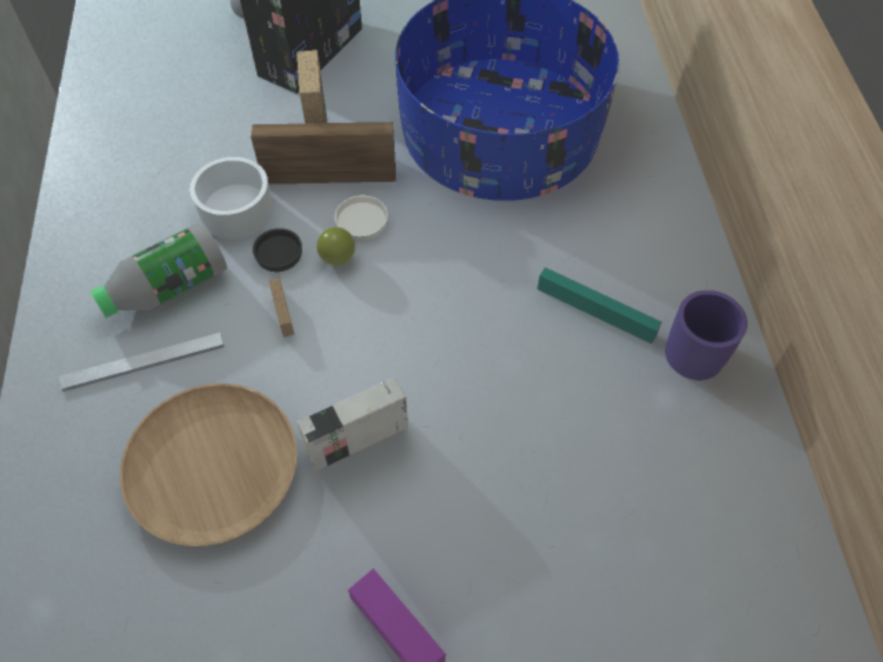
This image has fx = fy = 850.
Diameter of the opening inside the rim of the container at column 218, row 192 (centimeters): 7
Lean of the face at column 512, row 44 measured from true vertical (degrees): 4
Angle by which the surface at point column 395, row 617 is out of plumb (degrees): 90
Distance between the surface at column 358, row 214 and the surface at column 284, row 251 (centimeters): 9
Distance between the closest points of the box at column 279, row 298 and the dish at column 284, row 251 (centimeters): 2
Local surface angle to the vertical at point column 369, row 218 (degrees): 90
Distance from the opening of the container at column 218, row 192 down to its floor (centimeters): 4
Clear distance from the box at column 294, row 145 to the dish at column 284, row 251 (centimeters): 7
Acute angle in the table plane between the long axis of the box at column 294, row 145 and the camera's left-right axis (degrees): 2
